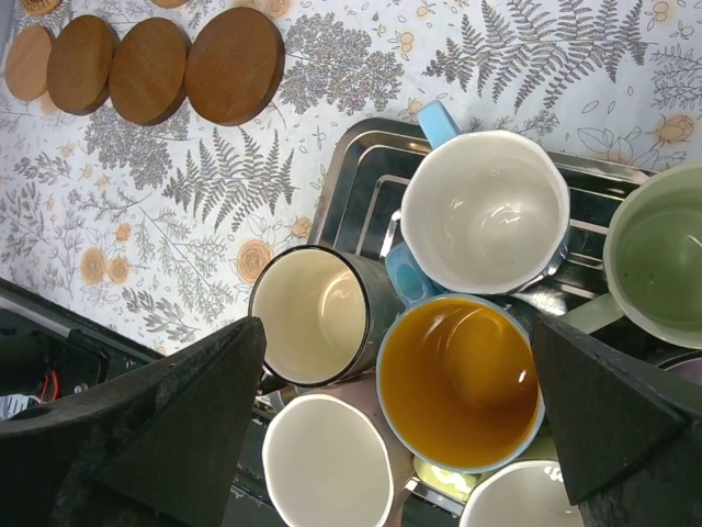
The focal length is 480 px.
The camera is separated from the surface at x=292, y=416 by 27 centimetres.
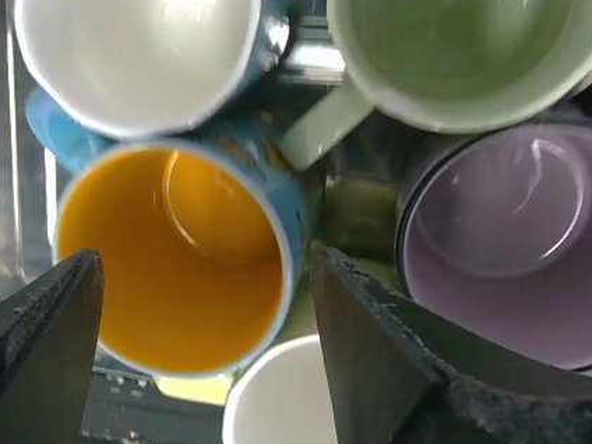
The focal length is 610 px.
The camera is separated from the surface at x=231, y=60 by 18 centimetres.
